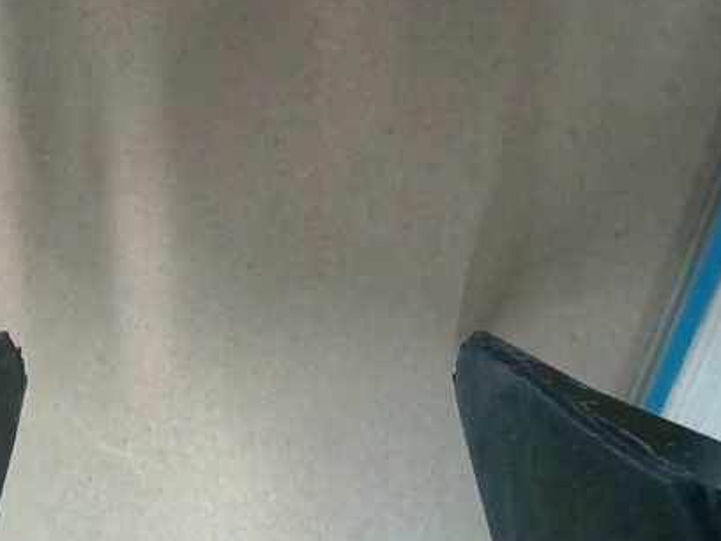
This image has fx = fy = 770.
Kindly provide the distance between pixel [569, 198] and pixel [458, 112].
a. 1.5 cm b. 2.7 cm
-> b
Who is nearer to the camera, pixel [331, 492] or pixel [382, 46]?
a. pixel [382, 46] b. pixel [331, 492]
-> a
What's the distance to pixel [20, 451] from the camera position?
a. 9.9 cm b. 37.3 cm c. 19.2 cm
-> c
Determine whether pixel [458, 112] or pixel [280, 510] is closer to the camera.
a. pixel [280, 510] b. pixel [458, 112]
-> b
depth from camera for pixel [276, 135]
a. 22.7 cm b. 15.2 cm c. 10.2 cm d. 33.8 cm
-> b
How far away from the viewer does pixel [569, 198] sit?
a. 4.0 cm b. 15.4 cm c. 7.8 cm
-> b
